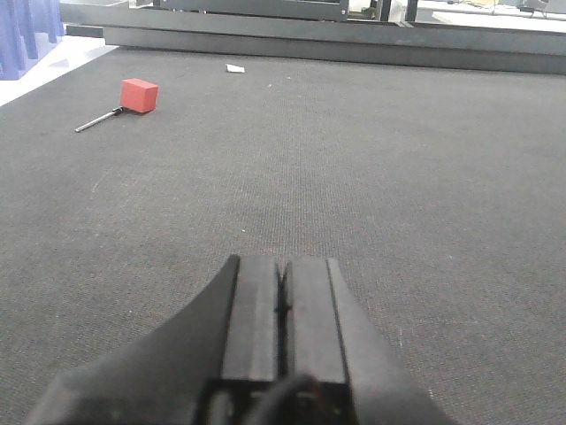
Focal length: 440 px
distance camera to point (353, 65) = 101.2 cm
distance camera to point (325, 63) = 101.2 cm
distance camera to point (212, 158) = 49.0 cm
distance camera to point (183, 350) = 7.5 cm
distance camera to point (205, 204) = 39.7 cm
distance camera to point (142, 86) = 60.6 cm
